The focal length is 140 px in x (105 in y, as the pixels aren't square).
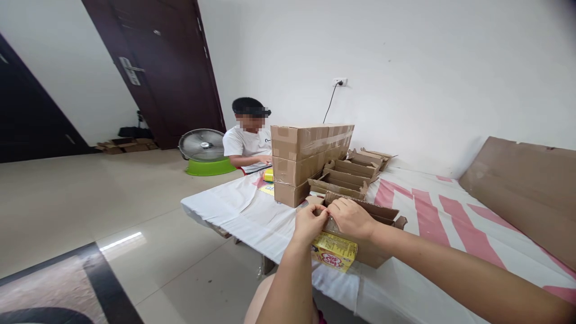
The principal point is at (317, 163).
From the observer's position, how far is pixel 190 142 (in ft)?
5.54

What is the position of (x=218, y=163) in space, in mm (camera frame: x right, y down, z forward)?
(-1207, -6, 1709)

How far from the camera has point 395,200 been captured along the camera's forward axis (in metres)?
0.73

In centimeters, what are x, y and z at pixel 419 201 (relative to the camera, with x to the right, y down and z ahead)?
(53.9, 25.8, 74.8)

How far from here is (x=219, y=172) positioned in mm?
1722

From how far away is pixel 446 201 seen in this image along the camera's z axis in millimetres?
768

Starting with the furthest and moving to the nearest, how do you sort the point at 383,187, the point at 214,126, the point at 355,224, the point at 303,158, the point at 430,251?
the point at 214,126
the point at 383,187
the point at 303,158
the point at 355,224
the point at 430,251

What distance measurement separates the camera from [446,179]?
1115mm

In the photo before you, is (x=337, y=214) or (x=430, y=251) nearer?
(x=430, y=251)

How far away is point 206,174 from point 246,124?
1.32 m

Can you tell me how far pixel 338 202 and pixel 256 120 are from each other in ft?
3.19

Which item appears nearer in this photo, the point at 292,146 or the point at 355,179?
the point at 292,146

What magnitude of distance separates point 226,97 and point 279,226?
2216mm

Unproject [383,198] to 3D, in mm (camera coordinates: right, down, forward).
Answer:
(343, 235, 739)

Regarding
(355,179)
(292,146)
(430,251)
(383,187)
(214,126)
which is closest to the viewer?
(430,251)

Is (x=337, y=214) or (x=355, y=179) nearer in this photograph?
(x=337, y=214)

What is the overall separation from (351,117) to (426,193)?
0.96 metres

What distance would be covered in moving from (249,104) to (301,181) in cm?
83.8

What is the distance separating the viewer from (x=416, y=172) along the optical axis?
1.20 m

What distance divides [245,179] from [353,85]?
1.28 metres

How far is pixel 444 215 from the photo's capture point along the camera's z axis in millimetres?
633

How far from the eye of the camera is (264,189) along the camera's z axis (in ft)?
2.35

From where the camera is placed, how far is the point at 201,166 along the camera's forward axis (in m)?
1.78
